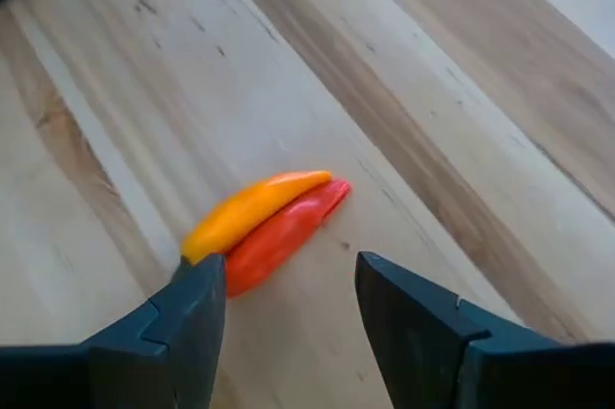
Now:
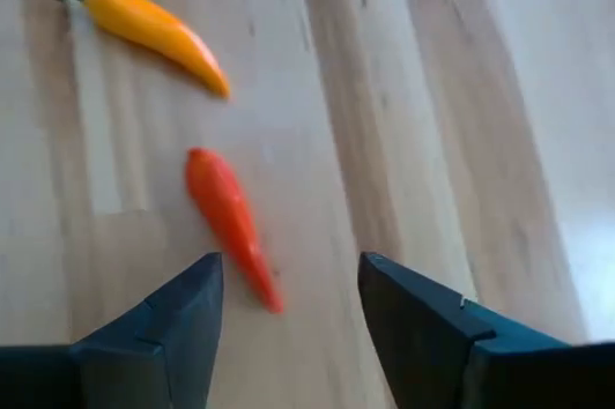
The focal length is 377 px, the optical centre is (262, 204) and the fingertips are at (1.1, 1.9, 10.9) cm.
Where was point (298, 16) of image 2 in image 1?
[255, 17]
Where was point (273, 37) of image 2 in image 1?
[242, 48]
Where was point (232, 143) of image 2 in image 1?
[250, 155]
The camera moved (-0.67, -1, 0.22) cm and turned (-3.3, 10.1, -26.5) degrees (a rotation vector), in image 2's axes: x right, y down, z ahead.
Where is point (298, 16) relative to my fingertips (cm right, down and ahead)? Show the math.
Same point in image 1: (255, 17)
Lens distortion: small
Without the rotation = (255, 17) rotated by (3.3, -10.1, 26.5) degrees = (281, -8)
Disparity in y = -8 - 16 = -24 px
Pixels from centre = -8 - 204 = -212 px
Depth = (focal length × move down - pixels from centre × move ahead) / disparity = (377 × (-1) - (-212) × 0.22) / (-24) = (-377 - (-46.64)) / (-24) = -330.36 / (-24) = 13.8 cm
Right of the camera = (x - centre x) × depth / focal length = (298 - 262) × 13.8 / 377 = 1.3 cm
Down from the camera = (y - centre y) × depth / focal length = (16 - 204) × 13.8 / 377 = -6.9 cm
Offset = (right, down, depth) - fingertips = (1.3, -6.9, 13.8) - (1.1, 1.9, 10.9) = (0.2, -8.8, 2.9) cm
Would closing now pinch that exact spot? no
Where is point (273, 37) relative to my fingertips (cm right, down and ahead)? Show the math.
Same point in image 1: (242, 48)
Lens distortion: small
Without the rotation = (242, 48) rotated by (3.3, -10.1, 26.5) degrees = (255, 14)
Disparity in y = 14 - 37 = -23 px
Pixels from centre = 14 - 204 = -190 px
Depth = (focal length × move down - pixels from centre × move ahead) / disparity = (377 × (-1) - (-190) × 0.22) / (-23) = (-377 - (-41.8)) / (-23) = -335.2 / (-23) = 14.6 cm
Right of the camera = (x - centre x) × depth / focal length = (273 - 262) × 14.6 / 377 = 0.4 cm
Down from the camera = (y - centre y) × depth / focal length = (37 - 204) × 14.6 / 377 = -6.5 cm
Offset = (right, down, depth) - fingertips = (0.4, -6.5, 14.6) - (1.1, 1.9, 10.9) = (-0.7, -8.4, 3.7) cm
Would closing now pinch that exact spot? no
